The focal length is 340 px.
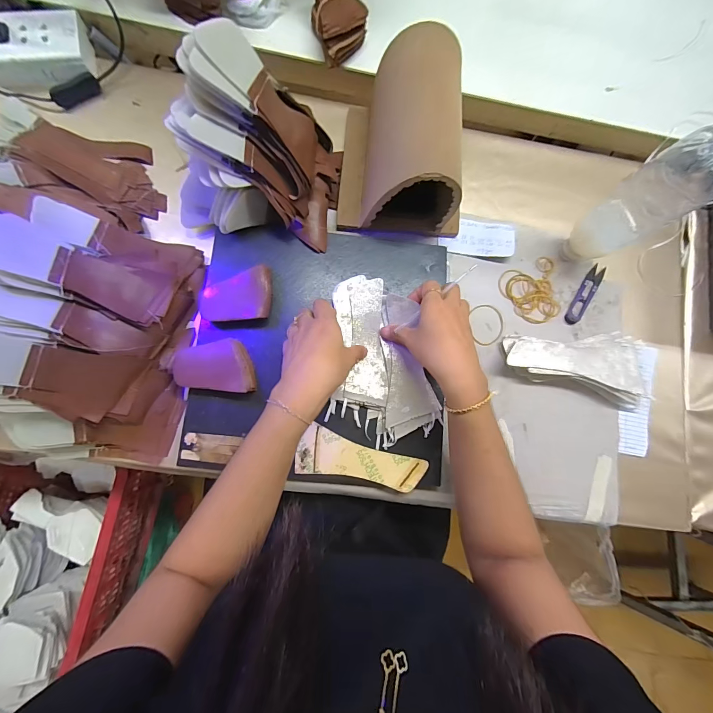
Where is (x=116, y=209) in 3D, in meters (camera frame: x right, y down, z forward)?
(-0.294, -0.180, 0.418)

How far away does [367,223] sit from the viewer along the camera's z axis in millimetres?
441

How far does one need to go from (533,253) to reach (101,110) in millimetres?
622

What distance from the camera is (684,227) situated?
509 mm

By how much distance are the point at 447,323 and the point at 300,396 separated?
0.538ft

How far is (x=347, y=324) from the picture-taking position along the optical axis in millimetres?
412

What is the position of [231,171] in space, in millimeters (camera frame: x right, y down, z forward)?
(-132, -195, 359)

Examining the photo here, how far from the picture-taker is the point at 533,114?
0.49 metres

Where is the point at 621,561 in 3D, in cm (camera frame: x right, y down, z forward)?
(95.6, 73.9, 122.8)

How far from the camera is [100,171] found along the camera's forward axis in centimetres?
43.5

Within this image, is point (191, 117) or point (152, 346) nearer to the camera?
point (191, 117)

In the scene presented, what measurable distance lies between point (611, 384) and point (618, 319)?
11.2 centimetres

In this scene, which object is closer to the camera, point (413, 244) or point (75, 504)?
point (413, 244)

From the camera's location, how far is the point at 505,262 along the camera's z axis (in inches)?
18.79

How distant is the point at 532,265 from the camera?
0.48 metres

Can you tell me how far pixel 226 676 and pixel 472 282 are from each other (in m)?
0.46

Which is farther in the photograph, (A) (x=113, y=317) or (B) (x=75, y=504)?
(B) (x=75, y=504)

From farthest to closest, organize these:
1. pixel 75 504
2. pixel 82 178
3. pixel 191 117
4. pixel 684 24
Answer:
pixel 75 504
pixel 684 24
pixel 82 178
pixel 191 117

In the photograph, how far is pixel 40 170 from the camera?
39.2 cm

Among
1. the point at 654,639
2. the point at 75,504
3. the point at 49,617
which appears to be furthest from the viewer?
the point at 654,639

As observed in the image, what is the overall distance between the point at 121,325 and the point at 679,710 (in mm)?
1850

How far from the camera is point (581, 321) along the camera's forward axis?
0.47 metres

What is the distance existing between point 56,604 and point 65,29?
0.88 m
